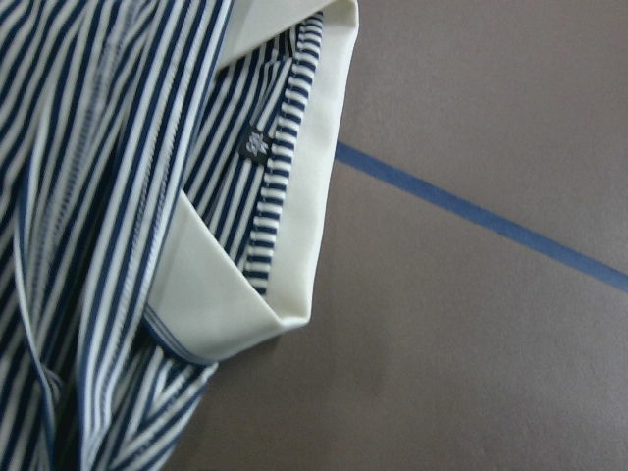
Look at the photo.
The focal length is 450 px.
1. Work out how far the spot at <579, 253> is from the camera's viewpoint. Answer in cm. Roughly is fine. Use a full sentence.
Along the camera's viewing axis, the spot at <579, 253> is 26 cm out.
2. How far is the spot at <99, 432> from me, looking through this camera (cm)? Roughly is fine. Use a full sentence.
The distance from the camera to the spot at <99, 432> is 16 cm.
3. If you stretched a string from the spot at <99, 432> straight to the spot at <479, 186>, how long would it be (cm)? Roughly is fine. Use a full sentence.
In the real scene, the spot at <99, 432> and the spot at <479, 186> are separated by 21 cm, point to point.
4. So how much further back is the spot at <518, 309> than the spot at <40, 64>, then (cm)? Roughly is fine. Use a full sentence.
Relative to the spot at <40, 64>, the spot at <518, 309> is further back by 5 cm.
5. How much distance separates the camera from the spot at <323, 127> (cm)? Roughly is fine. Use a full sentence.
The spot at <323, 127> lies at roughly 22 cm from the camera.
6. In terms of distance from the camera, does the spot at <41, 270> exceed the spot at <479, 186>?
nope
